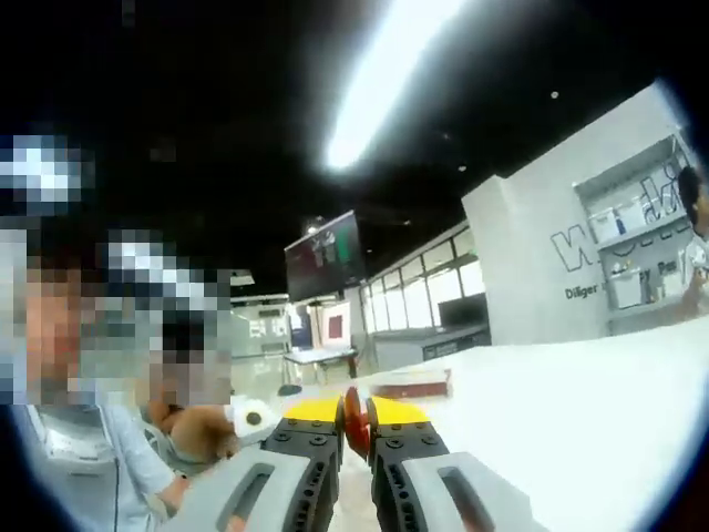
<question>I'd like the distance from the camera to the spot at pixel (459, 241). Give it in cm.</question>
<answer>Roughly 383.8 centimeters.</answer>
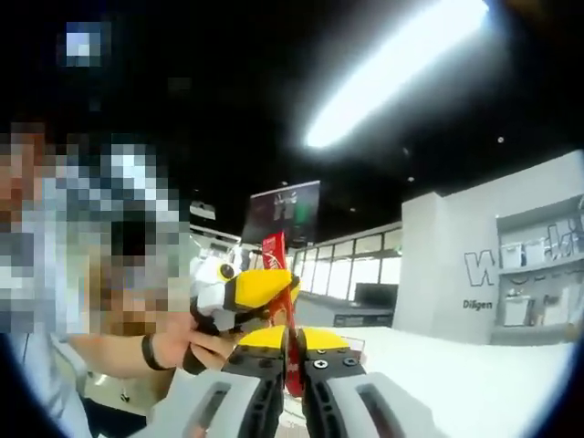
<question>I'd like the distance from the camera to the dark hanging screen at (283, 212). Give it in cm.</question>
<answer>Roughly 110.3 centimeters.</answer>
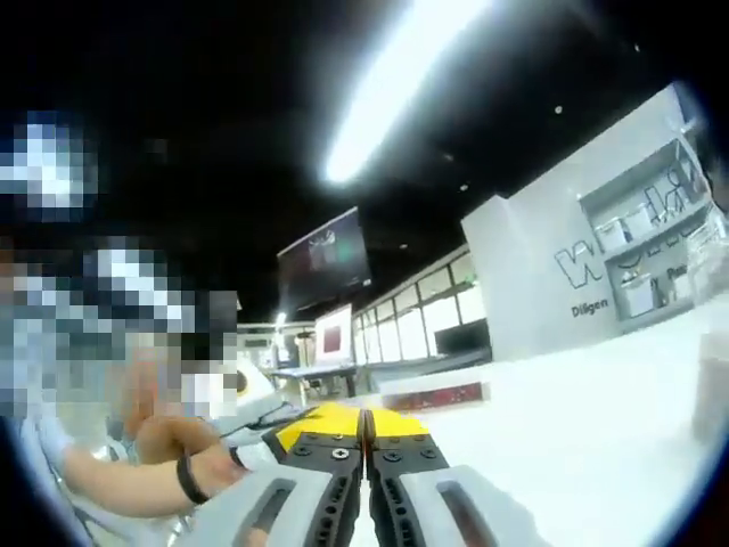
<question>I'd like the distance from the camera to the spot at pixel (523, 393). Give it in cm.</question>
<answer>Roughly 40.3 centimeters.</answer>
